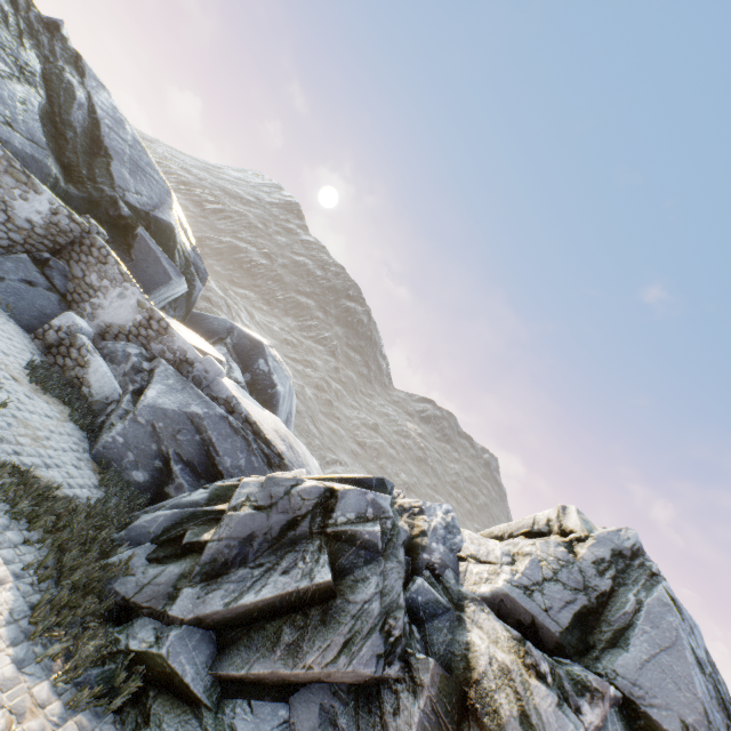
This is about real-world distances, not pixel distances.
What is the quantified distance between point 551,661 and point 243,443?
7973 mm

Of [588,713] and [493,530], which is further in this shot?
[493,530]

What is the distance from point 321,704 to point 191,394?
7.48 m

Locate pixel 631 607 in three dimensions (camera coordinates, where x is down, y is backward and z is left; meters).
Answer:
(3.73, -5.64, -4.10)

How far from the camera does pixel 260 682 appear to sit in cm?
507

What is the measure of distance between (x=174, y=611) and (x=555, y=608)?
567 centimetres

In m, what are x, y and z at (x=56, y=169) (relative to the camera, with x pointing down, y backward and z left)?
(-6.62, -12.36, 10.45)

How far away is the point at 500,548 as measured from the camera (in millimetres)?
6625

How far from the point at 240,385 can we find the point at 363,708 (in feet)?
47.6

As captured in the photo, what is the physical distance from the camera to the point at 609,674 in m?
4.92

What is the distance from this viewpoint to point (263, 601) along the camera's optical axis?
17.5 ft

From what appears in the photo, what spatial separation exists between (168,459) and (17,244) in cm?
807

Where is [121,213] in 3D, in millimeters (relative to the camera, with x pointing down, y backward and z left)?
(-5945, -14250, 9507)

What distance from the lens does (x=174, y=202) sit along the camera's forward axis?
1770cm

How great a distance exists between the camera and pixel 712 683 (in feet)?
17.3

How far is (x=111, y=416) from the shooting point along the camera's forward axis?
9.16m

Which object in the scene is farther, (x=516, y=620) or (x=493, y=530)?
(x=493, y=530)

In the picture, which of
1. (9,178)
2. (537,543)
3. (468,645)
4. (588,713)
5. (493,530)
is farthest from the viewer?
(9,178)

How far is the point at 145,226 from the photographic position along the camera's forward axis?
15656 mm

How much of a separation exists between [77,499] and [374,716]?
5.80 meters

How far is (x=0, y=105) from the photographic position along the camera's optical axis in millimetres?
10992

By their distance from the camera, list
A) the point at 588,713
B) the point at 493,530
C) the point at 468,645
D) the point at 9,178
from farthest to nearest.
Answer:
1. the point at 9,178
2. the point at 493,530
3. the point at 468,645
4. the point at 588,713

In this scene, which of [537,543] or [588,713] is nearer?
[588,713]
